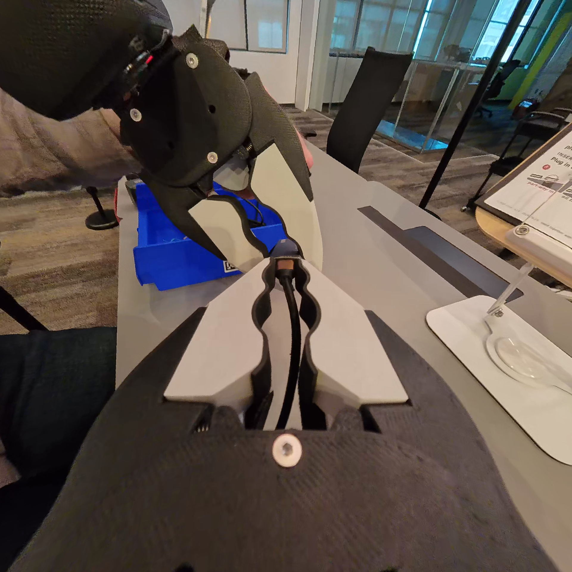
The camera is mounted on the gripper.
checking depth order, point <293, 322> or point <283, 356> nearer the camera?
point <293, 322>
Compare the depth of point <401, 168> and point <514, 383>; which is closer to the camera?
point <514, 383>
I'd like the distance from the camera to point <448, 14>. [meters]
4.080
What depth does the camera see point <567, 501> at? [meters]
0.247
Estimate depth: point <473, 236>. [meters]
1.884
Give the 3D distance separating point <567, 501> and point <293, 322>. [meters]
0.377
